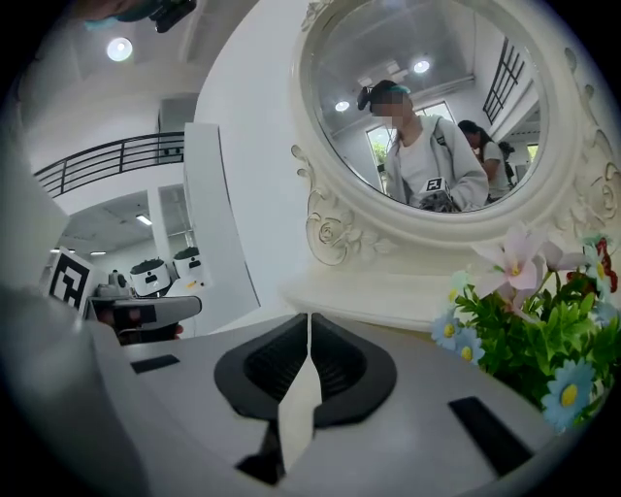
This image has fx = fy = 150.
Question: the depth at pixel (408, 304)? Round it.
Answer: 0.16 m.

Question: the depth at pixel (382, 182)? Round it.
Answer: 0.24 m.

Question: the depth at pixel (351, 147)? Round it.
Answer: 0.25 m.

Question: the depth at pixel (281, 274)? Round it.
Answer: 0.63 m.

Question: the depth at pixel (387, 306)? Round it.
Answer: 0.17 m.

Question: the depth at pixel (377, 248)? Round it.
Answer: 0.26 m.

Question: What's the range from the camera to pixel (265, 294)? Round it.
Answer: 0.87 m.

